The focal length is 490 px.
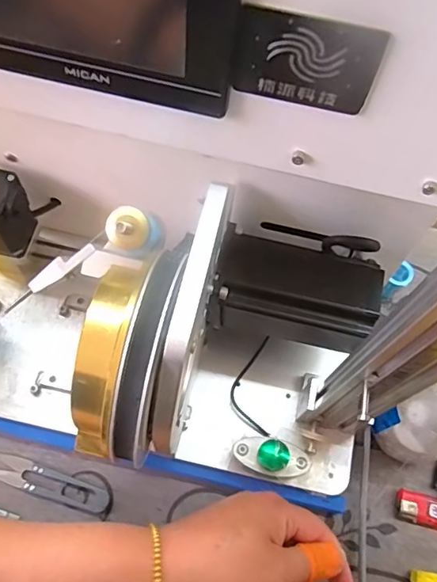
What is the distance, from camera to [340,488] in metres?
0.38

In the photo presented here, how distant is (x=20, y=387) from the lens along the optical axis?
399mm

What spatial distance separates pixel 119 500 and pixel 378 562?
0.21 m

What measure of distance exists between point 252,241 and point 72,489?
0.804 ft

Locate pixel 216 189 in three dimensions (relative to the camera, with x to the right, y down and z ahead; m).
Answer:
(-0.001, -0.051, 0.261)

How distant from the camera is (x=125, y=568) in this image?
0.26 metres

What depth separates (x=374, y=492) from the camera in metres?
0.40

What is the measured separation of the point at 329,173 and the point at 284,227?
0.383 ft

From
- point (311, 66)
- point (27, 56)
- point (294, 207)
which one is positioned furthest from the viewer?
point (294, 207)

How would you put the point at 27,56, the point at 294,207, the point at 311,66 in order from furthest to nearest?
the point at 294,207 → the point at 27,56 → the point at 311,66

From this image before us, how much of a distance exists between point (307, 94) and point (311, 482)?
0.918ft

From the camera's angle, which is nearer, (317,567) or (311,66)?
(311,66)

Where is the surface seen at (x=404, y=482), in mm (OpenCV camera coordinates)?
(159, 164, 407)

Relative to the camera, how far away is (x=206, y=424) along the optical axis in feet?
1.29

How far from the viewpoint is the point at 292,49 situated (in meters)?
0.22

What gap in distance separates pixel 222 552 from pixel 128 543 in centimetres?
5.5

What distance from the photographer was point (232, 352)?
16.62 inches

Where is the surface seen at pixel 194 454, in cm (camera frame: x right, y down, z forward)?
(-1.9, 13.1, 38.2)

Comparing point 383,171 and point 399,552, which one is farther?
point 399,552

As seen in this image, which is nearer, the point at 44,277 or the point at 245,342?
the point at 44,277

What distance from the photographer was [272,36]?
219 millimetres

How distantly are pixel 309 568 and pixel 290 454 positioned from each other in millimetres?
84

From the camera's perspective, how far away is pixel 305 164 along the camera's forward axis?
27.3 centimetres
